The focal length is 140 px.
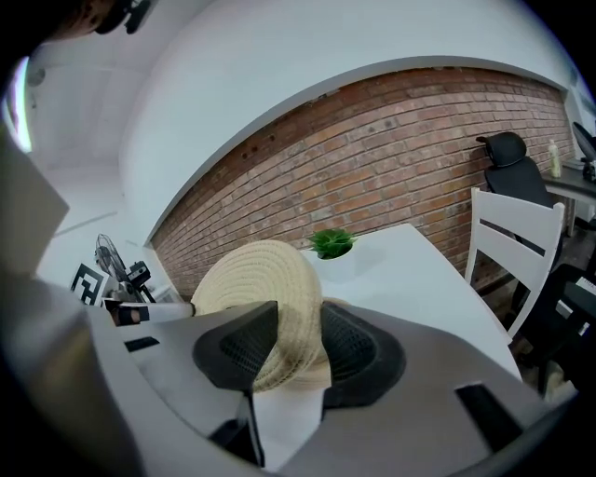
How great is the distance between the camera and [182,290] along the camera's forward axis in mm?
1807

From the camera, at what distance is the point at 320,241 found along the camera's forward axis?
1.305 feet

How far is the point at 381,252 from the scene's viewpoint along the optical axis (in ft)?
1.50

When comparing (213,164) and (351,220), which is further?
(213,164)

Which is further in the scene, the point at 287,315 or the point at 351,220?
the point at 351,220

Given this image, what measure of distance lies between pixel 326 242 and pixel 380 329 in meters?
0.32

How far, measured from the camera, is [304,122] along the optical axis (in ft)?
1.87

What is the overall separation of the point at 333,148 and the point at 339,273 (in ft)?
1.80

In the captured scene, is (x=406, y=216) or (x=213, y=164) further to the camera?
(x=213, y=164)

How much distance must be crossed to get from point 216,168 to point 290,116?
1.875ft

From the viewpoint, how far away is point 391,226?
0.62m

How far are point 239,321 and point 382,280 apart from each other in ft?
1.22

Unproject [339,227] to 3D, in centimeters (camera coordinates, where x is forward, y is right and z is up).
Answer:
(70.1, 20.3, 4.1)

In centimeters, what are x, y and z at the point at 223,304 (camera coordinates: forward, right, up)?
(15.4, -9.6, -8.6)

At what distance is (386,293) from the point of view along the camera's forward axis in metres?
0.29

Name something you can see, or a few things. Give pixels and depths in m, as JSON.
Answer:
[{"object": "lid", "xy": [262, 288], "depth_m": 0.129}]

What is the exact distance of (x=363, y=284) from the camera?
0.35 m

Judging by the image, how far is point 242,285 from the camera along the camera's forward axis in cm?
14.4
